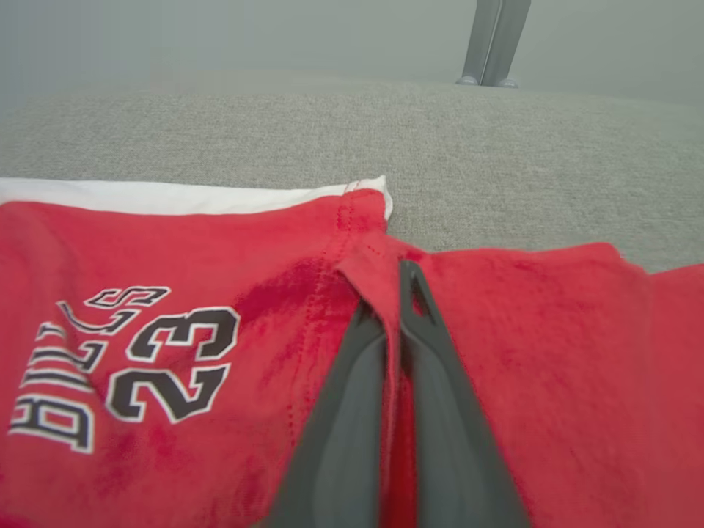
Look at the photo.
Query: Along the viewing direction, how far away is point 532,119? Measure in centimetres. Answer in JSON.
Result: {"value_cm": 22.1}
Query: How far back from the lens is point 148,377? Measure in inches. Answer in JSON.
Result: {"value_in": 4.2}
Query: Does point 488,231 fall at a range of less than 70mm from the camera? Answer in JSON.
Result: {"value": false}
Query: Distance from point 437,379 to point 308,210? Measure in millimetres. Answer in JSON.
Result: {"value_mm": 90}
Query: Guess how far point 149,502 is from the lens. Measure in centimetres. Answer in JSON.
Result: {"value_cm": 8.7}
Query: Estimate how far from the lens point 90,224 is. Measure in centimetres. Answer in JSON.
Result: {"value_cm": 15.5}
